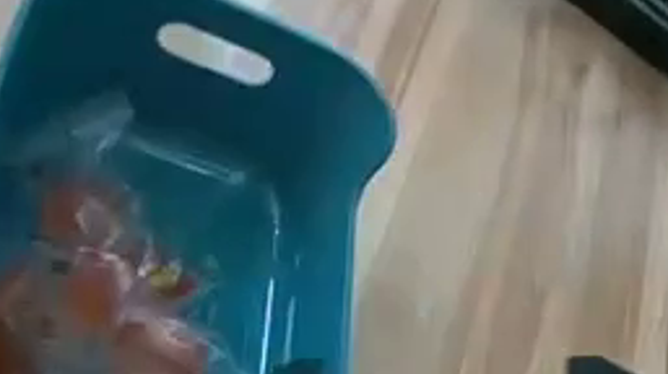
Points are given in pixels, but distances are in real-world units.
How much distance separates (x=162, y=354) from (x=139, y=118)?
0.072m

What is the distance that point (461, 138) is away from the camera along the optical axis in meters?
0.340

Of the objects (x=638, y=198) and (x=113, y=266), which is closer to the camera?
(x=113, y=266)

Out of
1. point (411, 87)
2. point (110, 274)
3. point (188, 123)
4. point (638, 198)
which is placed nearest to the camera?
point (110, 274)

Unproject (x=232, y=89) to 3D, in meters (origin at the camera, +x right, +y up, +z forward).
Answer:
(-0.029, 0.028, 0.250)

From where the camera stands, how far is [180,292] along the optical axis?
0.242 m

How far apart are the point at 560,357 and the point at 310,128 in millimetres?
134

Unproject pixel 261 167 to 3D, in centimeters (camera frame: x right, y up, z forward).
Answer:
(-2.3, 0.6, 27.0)

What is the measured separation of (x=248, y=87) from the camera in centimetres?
24.9

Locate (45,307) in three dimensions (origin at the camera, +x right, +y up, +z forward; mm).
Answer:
(-74, -32, 220)

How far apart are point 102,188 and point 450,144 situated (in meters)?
0.146

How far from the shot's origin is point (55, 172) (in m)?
0.234

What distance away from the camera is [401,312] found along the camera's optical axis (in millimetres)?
284

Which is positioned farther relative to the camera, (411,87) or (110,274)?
(411,87)

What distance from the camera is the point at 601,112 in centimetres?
39.3

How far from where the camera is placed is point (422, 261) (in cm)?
29.9

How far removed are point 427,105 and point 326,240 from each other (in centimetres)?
10.6

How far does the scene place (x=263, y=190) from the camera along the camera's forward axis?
0.889ft

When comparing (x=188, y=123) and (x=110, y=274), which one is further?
(x=188, y=123)

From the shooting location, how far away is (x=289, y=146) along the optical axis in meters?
0.262

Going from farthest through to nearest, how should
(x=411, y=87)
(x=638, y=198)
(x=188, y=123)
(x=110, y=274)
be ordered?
(x=638, y=198) → (x=411, y=87) → (x=188, y=123) → (x=110, y=274)

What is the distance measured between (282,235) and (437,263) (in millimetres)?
65
